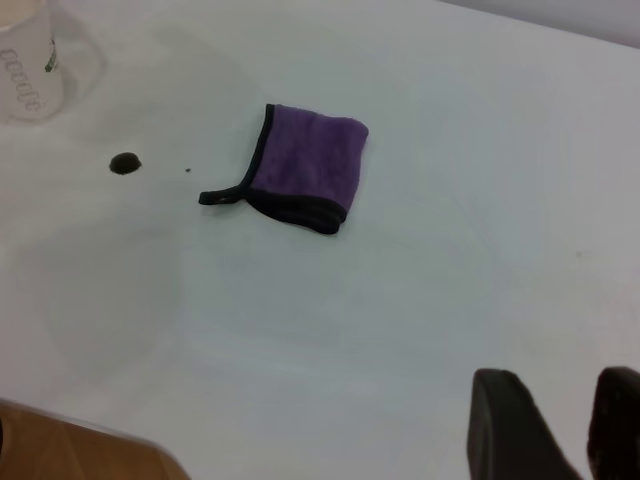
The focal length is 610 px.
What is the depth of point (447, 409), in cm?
47.3
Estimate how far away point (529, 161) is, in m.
0.61
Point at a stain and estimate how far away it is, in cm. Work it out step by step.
Pixel: (123, 163)
Edges: (109, 168), (138, 159)
Span in pixels = √((138 − 109)² + (168 − 159)²) = 30 px
True span ≈ 2.8 cm
Depth = focal length × true span / span in pixels = 610 × 2.8 / 30 = 56.9 cm
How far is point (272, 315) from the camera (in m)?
0.50
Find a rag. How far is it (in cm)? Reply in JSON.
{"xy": [305, 170], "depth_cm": 57.1}
